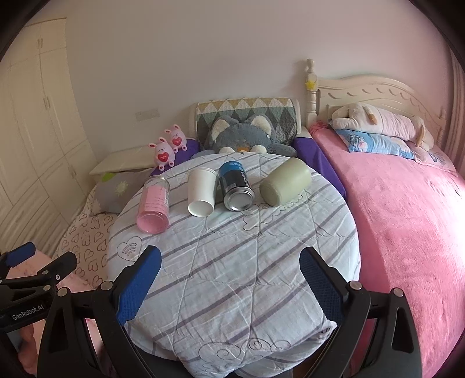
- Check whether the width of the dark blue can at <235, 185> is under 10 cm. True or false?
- true
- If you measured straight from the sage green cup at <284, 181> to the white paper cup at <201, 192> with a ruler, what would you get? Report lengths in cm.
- approx. 16.8 cm
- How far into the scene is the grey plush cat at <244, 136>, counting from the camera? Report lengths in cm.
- approx. 97.7 cm
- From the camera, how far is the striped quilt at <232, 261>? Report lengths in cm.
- approx. 28.3 cm
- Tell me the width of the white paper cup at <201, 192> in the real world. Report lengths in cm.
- approx. 6.0 cm
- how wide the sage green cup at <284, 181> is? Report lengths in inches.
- approx. 2.9 in
